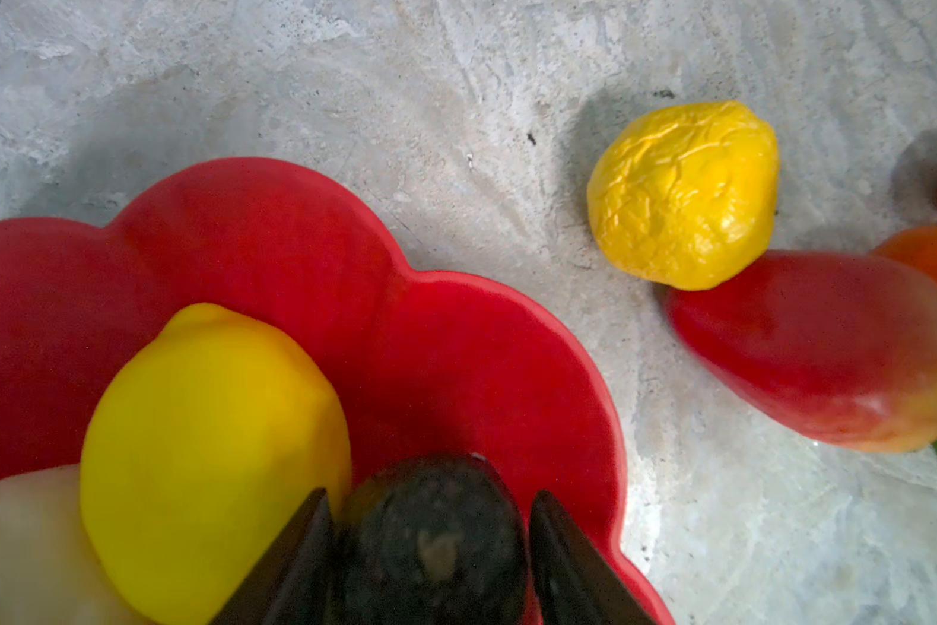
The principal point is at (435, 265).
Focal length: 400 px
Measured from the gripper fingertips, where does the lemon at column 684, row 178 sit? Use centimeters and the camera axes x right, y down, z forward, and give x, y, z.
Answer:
(7.5, -7.8, 2.1)
